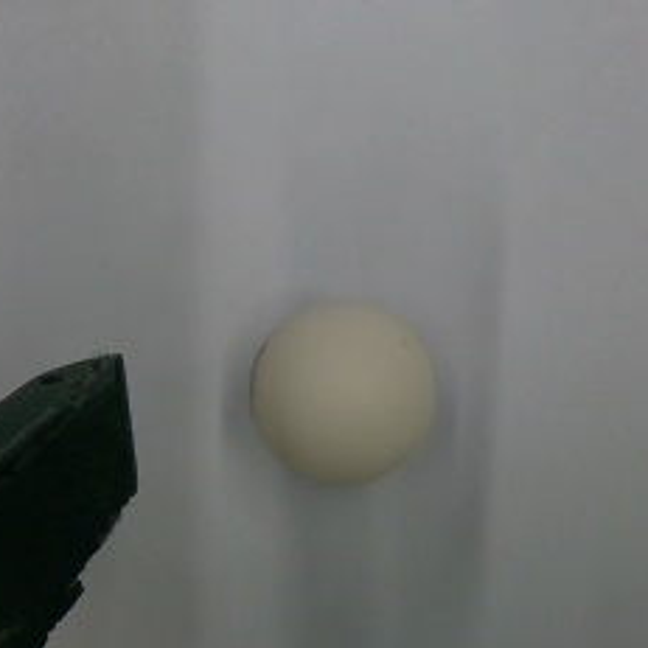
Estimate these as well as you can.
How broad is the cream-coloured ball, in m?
Just about 0.039 meters.
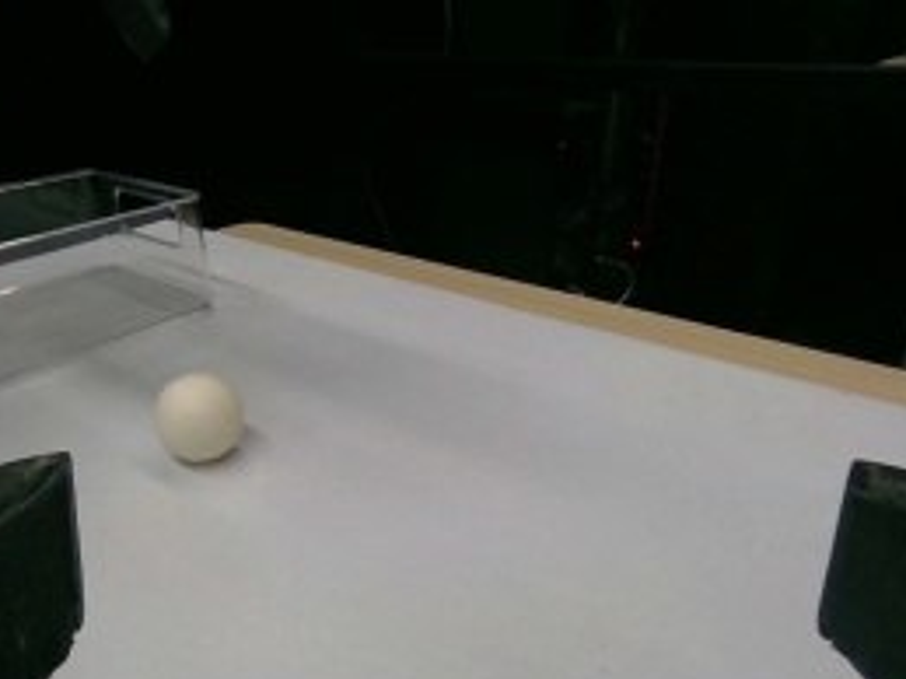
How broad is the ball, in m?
Just about 0.038 meters.
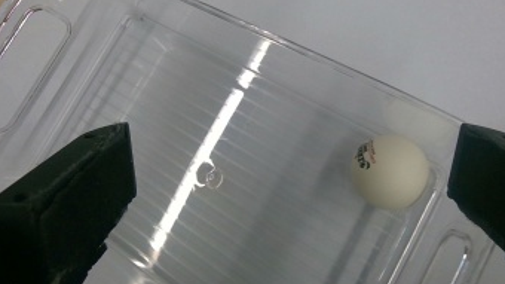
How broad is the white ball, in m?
Just about 0.038 meters.
